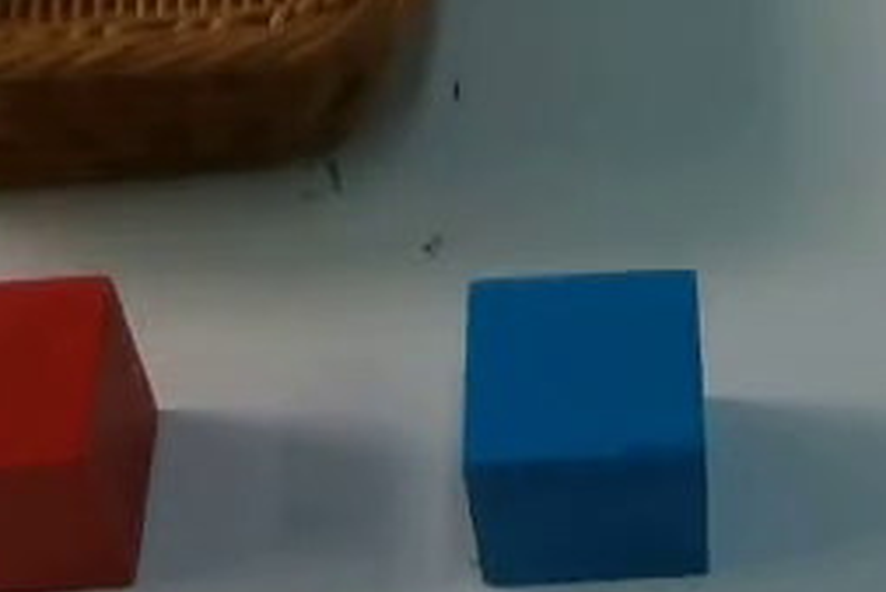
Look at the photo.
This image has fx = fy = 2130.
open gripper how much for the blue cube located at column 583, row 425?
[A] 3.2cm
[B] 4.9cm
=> B
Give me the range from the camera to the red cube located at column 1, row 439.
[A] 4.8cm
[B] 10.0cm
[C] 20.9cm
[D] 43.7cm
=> D
